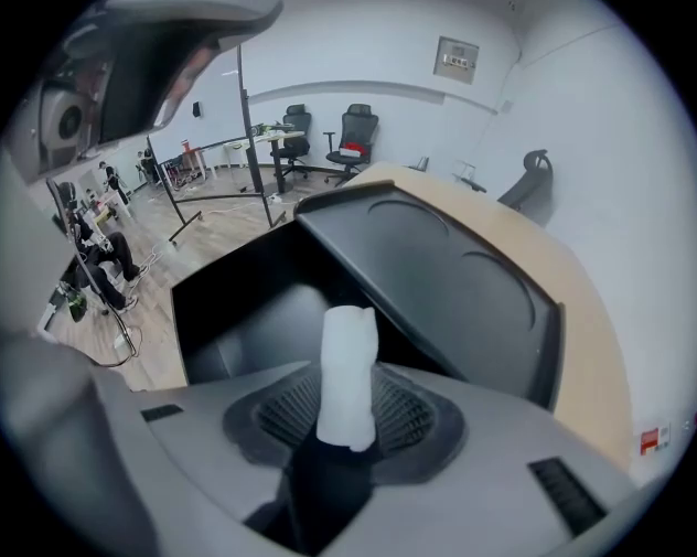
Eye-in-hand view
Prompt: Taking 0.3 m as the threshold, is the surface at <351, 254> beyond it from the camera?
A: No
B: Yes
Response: A

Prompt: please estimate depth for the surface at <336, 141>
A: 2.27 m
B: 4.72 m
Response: A

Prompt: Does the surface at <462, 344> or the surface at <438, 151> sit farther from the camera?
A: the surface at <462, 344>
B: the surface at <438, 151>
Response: B

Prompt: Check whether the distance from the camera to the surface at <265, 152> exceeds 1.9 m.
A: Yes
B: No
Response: A

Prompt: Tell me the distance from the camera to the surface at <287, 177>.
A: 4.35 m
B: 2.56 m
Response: B

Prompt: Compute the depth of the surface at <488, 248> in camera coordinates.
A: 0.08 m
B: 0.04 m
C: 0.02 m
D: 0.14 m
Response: D

